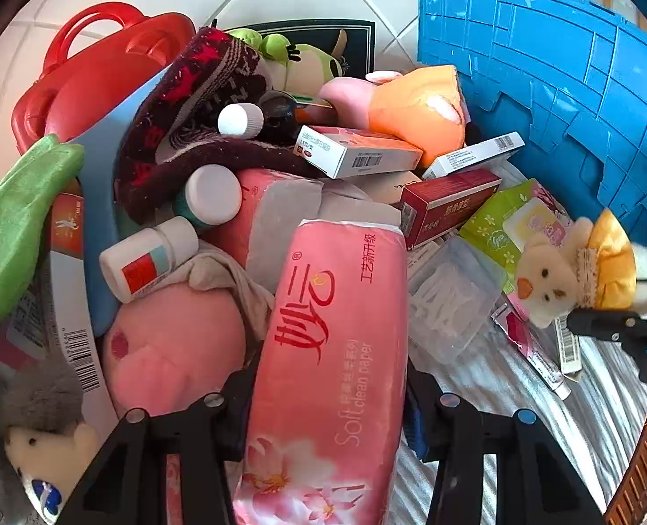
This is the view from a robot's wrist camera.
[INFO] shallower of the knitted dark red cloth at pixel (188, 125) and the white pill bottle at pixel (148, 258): the white pill bottle
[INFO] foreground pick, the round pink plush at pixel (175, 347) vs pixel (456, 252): the round pink plush at pixel (175, 347)
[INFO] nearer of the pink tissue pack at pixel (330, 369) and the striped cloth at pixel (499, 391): the pink tissue pack
